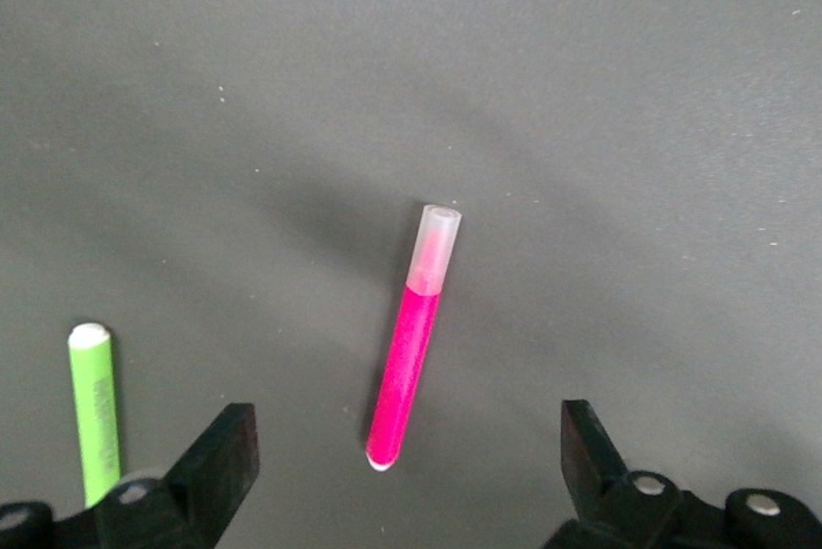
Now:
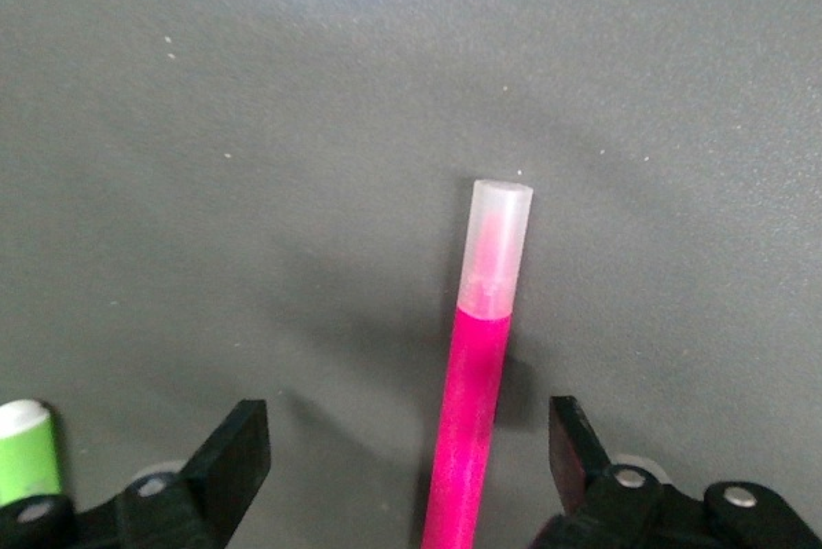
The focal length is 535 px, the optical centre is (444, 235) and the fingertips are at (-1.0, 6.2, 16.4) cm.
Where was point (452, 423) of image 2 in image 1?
[398, 356]
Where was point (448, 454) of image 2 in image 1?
[393, 375]
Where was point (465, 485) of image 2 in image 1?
[402, 396]
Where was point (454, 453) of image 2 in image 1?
[397, 375]
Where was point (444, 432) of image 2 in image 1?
[391, 361]
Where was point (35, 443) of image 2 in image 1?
[99, 354]
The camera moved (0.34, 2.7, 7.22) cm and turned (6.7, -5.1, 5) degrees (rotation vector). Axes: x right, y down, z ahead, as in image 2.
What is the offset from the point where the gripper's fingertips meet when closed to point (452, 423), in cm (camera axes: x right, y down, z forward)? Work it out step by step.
Match in image 1: (398, 356)
Lens distortion: small
Corrected for the turn = (398, 356) rotated by (-6.7, 5.1, -5) degrees = (459, 425)
Parallax in x = 459 - 452 = 7 px, too small to triangulate
Depth: about 14.8 cm
Right of the camera = (x - centre x) * depth / focal length = (452 - 444) * 14.8 / 535 = 0.2 cm
Down from the camera = (y - centre y) * depth / focal length = (423 - 235) * 14.8 / 535 = 5.2 cm
Offset = (right, down, depth) - fingertips = (0.2, 5.2, 14.8) - (-1.0, 6.2, 16.4) = (1.2, -1.0, -1.6) cm
Would the fingertips close on that exact spot? maybe
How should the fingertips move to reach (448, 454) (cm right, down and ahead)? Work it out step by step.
Match in image 1: (393, 375)
Lens distortion: small
Corrected for the turn = (393, 375) rotated by (-6.7, 5.1, -5) degrees = (455, 446)
Parallax in y = 446 - 454 = -8 px, too small to triangulate
Depth: about 15.1 cm
Right of the camera = (x - centre x) * depth / focal length = (448 - 444) * 15.1 / 535 = 0.1 cm
Down from the camera = (y - centre y) * depth / focal length = (454 - 235) * 15.1 / 535 = 6.2 cm
Offset = (right, down, depth) - fingertips = (0.1, 6.2, 15.1) - (-1.0, 6.2, 16.4) = (1.1, 0.0, -1.3) cm
Would the fingertips close on that exact spot? yes
